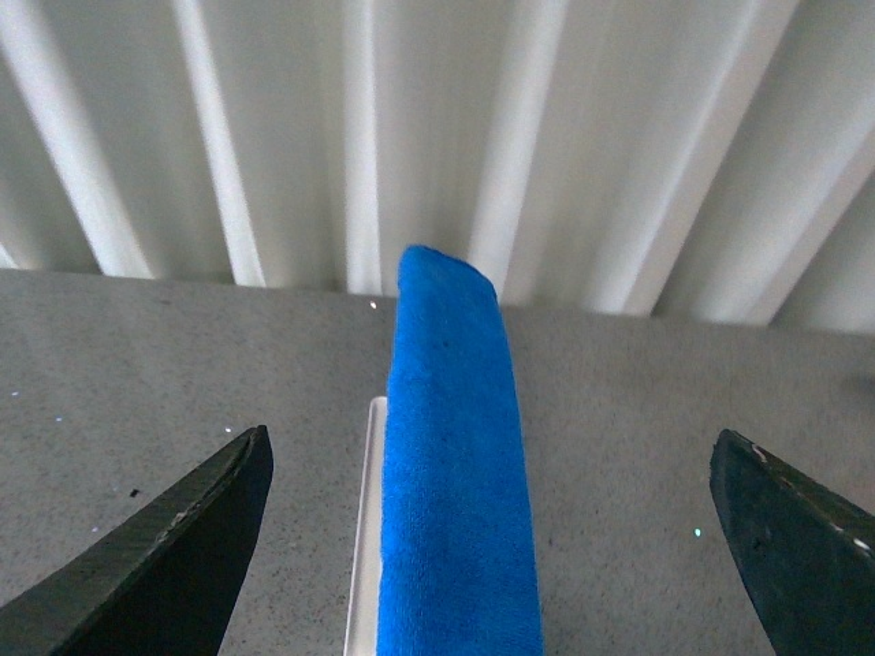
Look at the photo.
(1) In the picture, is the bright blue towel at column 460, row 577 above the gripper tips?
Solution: No.
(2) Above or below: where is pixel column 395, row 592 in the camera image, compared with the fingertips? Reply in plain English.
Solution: In the camera image, pixel column 395, row 592 is below the fingertips.
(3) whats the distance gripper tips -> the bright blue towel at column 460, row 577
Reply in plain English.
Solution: It measures 0.206 m.
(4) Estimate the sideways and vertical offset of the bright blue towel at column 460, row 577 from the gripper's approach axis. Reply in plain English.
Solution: The gripper should go 0.003 m right and 0.179 m down.
